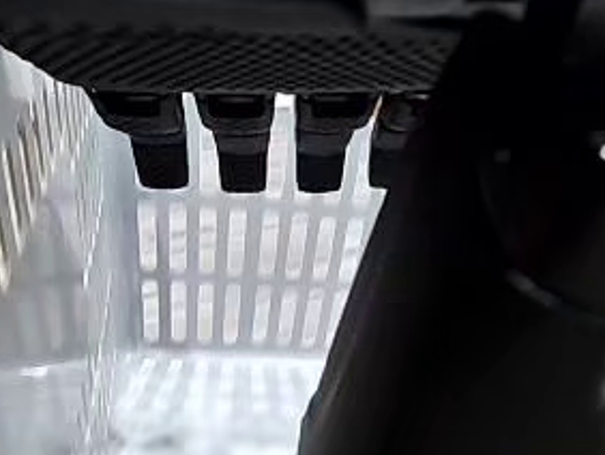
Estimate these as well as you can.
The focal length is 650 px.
* **the spot at [78, 84] distance from viewpoint:** 9.0 centimetres
* **3D distance between the spot at [71, 48] and the spot at [475, 9]:** 4.5 centimetres
* **real distance the spot at [325, 162] to the spot at [78, 84]:** 8.0 centimetres
* **closer: the spot at [325, 162] or the spot at [415, 235]:** The spot at [415, 235]
* **estimated depth of the spot at [402, 438]:** 6.5 centimetres
* **point-to-point distance the spot at [591, 33]–the spot at [402, 438]:** 4.1 centimetres
* **the spot at [71, 48] range from camera:** 7.4 centimetres
* **depth to the spot at [591, 33]:** 5.2 centimetres
